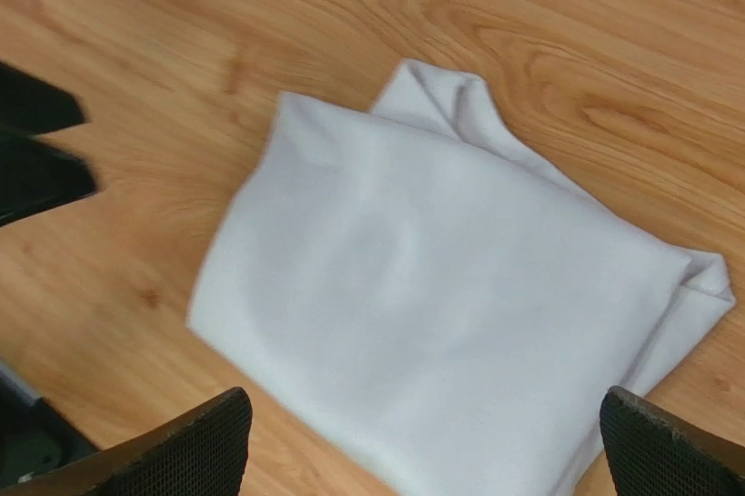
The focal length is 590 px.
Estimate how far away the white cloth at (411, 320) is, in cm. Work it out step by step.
True size ~ 20.0 cm
Edge pixels: (321, 435), (541, 157)
Size in the image = sqrt((541 - 321)**2 + (435 - 157)**2) = 355 px
Distance from the camera = focal length * true size / size in the image = 590 * 20.0 / 355 = 33.2 cm
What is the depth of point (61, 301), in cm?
44.6
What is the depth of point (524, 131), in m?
0.340
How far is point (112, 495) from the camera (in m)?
0.084
